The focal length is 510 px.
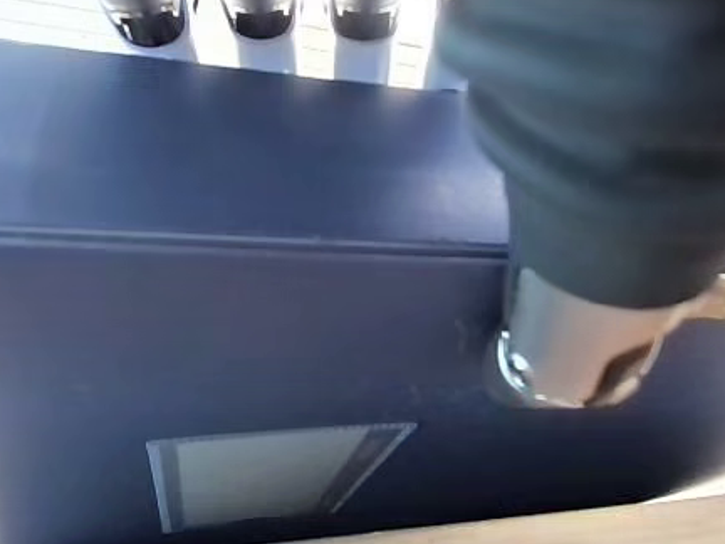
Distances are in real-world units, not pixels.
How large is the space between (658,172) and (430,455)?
6.3 centimetres

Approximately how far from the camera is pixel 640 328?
0.06 meters

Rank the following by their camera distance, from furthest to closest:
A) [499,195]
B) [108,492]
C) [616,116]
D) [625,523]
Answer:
[625,523]
[108,492]
[499,195]
[616,116]

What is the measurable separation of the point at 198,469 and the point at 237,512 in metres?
0.02

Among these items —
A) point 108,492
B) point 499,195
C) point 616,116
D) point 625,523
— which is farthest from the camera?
point 625,523

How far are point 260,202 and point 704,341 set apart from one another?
0.07 meters

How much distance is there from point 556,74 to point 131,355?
58 mm

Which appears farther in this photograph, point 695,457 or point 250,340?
point 695,457

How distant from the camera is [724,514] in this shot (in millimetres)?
129

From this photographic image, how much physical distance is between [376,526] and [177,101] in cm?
10.1

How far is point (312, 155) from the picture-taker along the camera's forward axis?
0.06 metres

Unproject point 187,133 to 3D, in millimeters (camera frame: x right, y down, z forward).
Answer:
(-22, -17, 61)

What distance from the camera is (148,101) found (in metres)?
0.06

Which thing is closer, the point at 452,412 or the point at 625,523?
the point at 452,412

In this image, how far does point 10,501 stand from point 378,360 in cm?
6.9

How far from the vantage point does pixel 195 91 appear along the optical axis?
6.6cm

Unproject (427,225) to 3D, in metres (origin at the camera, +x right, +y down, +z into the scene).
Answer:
(0.008, -0.006, 0.060)

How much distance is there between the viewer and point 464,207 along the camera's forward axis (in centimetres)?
6.3

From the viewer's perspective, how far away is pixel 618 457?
0.412 feet

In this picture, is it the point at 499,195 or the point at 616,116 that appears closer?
the point at 616,116

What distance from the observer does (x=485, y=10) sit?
0.140 feet

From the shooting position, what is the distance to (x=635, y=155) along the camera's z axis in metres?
0.04

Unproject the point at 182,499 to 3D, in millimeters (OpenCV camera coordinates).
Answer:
(-31, 39, 90)
